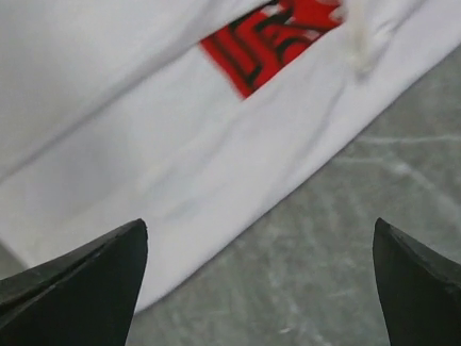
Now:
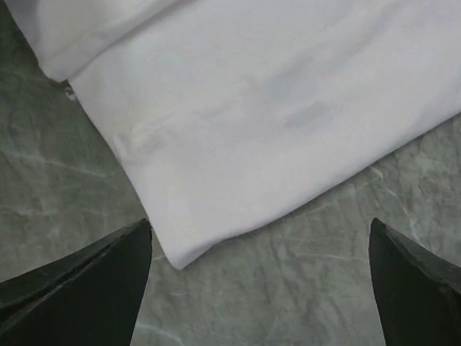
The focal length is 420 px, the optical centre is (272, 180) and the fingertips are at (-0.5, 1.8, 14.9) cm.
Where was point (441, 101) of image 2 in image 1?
[278, 185]
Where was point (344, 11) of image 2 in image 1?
[198, 127]
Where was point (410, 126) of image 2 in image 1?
[258, 206]
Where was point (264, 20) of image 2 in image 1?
[138, 140]
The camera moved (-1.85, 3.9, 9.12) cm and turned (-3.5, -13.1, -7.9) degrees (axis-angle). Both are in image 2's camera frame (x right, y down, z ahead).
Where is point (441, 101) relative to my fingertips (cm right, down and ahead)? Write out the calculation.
Same point in image 1: (278, 185)
Lens distortion: small
Corrected for the turn = (278, 185) rotated by (3.5, 13.1, 7.9) degrees = (377, 167)
Parallax in y = 167 - 101 = 66 px
Pixels from centre = 167 - 180 = -13 px
Depth = (focal length * move down - pixels from centre * move ahead) / parallax = (420 * 3.9 - (-13) * 9.12) / 66 = (1638 - (-118.56)) / 66 = 1756.56 / 66 = 26.6 cm
Right of the camera = (x - centre x) * depth / focal length = (441 - 272) * 26.6 / 420 = 10.7 cm
Down from the camera = (y - centre y) * depth / focal length = (101 - 180) * 26.6 / 420 = -5.0 cm
Offset = (right, down, depth) - fingertips = (10.7, -5.0, 26.6) - (-0.5, 1.8, 14.9) = (11.2, -6.8, 11.7) cm
Would closing now pinch that exact spot? no
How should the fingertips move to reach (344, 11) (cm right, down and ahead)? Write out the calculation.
Same point in image 1: (198, 127)
Lens distortion: small
Corrected for the turn = (198, 127) rotated by (3.5, 13.1, 7.9) degrees = (304, 98)
Parallax in y = 98 - 11 = 87 px
Pixels from centre = 98 - 180 = -82 px
Depth = (focal length * move down - pixels from centre * move ahead) / parallax = (420 * 3.9 - (-82) * 9.12) / 87 = (1638 - (-747.84)) / 87 = 2385.84 / 87 = 27.4 cm
Right of the camera = (x - centre x) * depth / focal length = (344 - 272) * 27.4 / 420 = 4.7 cm
Down from the camera = (y - centre y) * depth / focal length = (11 - 180) * 27.4 / 420 = -11.0 cm
Offset = (right, down, depth) - fingertips = (4.7, -11.0, 27.4) - (-0.5, 1.8, 14.9) = (5.2, -12.8, 12.5) cm
Would closing now pinch that exact spot? no
